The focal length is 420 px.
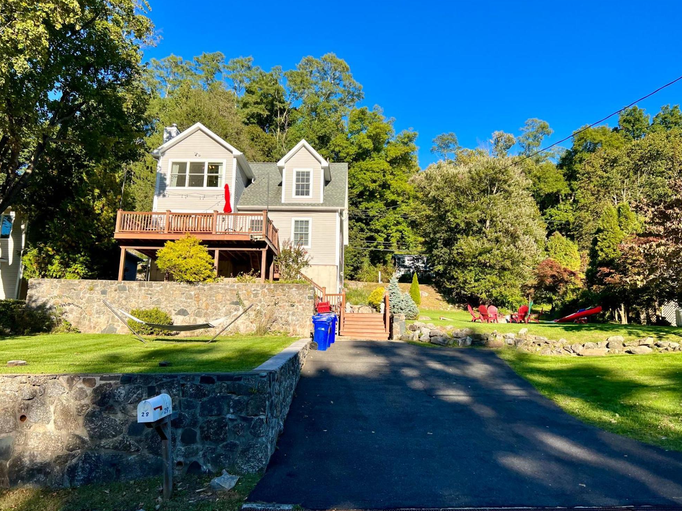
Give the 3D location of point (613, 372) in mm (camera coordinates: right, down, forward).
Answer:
(6613, 2855, 10240)

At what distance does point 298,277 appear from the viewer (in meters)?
17.4

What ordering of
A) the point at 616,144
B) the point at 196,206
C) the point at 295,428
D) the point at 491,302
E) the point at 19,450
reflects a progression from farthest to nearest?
the point at 616,144 > the point at 491,302 > the point at 196,206 > the point at 295,428 > the point at 19,450

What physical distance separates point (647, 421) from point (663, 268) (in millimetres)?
6933

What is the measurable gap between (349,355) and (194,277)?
5.98 meters

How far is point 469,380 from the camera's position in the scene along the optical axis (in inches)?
388

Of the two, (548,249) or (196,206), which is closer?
(196,206)

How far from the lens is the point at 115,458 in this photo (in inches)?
215

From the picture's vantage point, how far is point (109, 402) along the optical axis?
5.57 m

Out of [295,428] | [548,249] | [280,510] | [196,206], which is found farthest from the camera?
[548,249]

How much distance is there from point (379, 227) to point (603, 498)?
30661mm

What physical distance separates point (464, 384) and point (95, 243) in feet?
50.7

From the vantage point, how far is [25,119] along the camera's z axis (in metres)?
12.9

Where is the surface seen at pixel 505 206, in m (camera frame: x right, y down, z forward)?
(10.28, -3.08, 26.35)

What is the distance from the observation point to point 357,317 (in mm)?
16153

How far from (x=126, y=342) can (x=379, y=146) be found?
29357 millimetres

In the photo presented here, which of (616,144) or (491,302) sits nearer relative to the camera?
(491,302)

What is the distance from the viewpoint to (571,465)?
5.73 metres

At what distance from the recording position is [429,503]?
4731 mm

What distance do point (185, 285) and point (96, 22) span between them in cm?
886

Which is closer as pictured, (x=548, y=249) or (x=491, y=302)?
(x=491, y=302)

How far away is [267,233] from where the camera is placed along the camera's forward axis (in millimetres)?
16794

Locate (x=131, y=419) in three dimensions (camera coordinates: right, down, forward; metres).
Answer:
(-2.76, 2.17, 5.56)
